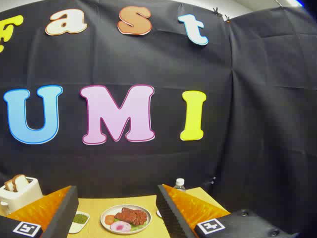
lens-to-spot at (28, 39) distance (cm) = 56.1
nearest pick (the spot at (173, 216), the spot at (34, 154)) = spot at (173, 216)
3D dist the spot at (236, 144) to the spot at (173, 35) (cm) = 87.6
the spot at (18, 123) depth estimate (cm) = 56.1
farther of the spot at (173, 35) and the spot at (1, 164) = spot at (173, 35)
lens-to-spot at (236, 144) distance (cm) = 100.5
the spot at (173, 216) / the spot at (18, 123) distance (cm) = 82.3
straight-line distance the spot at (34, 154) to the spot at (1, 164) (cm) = 24.6
